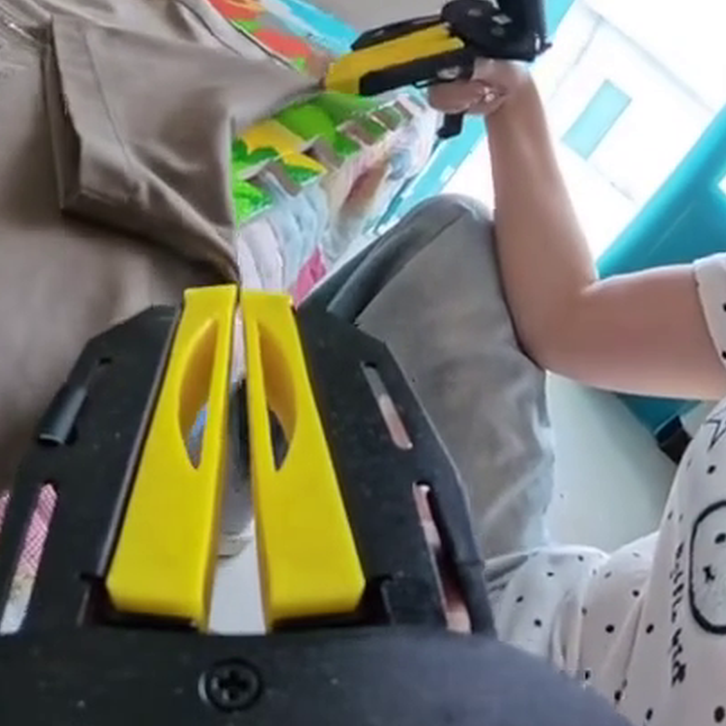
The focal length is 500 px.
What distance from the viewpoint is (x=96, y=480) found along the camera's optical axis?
71 millimetres

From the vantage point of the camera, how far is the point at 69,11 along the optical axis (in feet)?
1.02

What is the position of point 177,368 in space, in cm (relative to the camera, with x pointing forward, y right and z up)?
(9.3, -3.5, -0.2)

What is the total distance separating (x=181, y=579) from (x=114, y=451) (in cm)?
2.5

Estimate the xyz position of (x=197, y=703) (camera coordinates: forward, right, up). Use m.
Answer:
(0.047, -0.016, -0.038)

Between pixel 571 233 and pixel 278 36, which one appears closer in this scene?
pixel 571 233

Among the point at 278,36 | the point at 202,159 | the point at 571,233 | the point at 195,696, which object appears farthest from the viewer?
the point at 278,36

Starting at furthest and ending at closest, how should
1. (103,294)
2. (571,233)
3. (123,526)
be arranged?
1. (571,233)
2. (103,294)
3. (123,526)

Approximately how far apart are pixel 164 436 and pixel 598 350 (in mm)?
401

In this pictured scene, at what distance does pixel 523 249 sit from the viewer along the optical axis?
0.43m

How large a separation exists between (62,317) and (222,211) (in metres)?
0.10

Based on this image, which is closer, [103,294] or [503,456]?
[103,294]

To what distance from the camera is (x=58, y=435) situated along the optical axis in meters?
0.07

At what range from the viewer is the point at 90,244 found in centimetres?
19.1

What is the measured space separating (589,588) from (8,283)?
0.41 metres

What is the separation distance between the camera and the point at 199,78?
31.2 centimetres

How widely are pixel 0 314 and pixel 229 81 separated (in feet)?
0.87

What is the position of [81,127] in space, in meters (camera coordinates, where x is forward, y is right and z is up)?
(0.205, -0.137, 0.116)

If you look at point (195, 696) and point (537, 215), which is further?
point (537, 215)

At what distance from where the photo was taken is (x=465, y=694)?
5.3 centimetres

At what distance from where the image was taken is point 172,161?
238 mm

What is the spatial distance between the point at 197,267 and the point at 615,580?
0.35 m

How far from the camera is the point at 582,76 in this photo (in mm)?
1818
